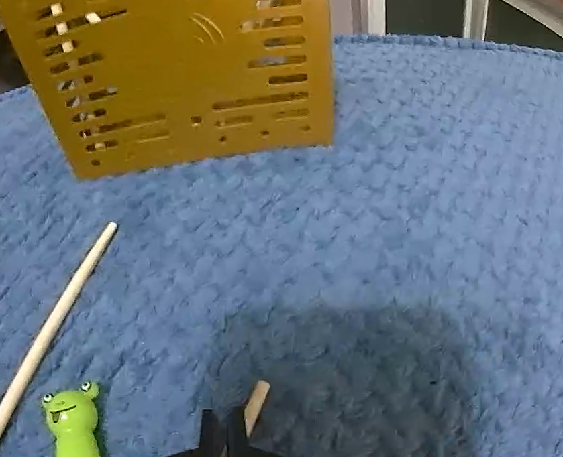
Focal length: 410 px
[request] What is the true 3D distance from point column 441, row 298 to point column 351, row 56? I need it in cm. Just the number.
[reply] 23.8
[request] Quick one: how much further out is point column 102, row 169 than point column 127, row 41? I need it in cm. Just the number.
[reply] 5.0
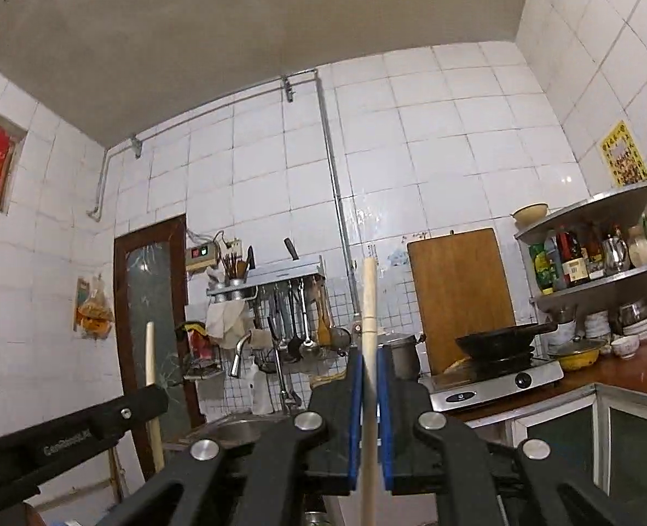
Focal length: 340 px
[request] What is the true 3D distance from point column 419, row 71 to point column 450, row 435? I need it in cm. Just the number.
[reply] 212.1
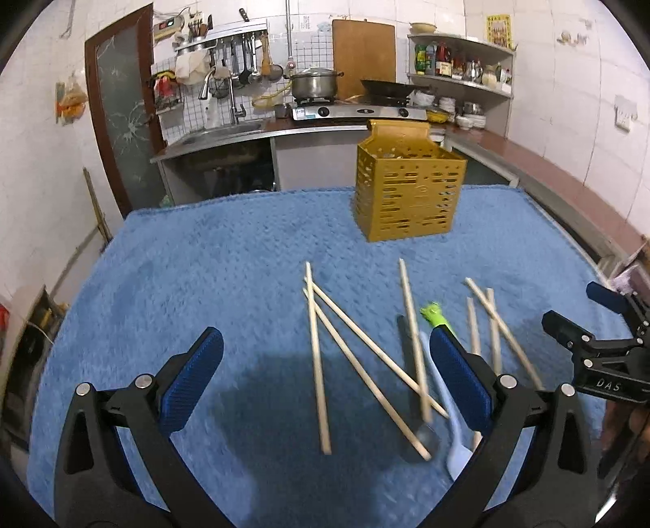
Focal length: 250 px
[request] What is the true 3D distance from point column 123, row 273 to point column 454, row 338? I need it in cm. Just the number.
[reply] 44.5
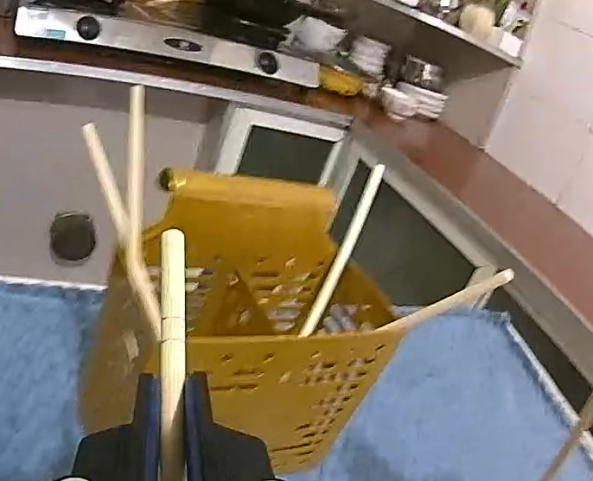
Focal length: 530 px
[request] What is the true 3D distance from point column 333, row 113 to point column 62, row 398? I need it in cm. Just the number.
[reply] 105.5
